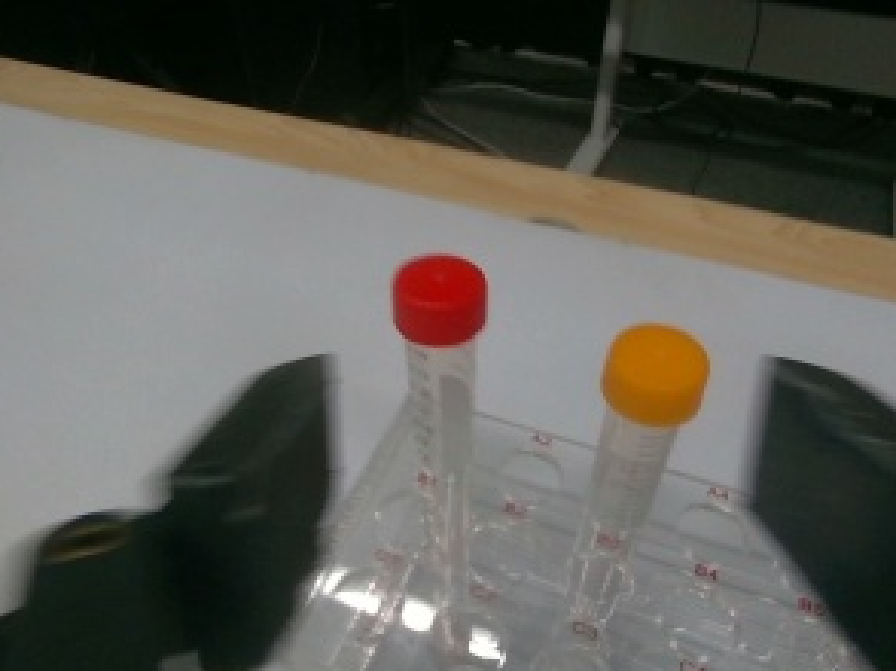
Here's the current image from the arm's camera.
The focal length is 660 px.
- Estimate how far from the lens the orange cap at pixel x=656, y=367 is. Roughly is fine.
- 13 centimeters
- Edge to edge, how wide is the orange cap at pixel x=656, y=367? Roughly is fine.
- 2 centimeters
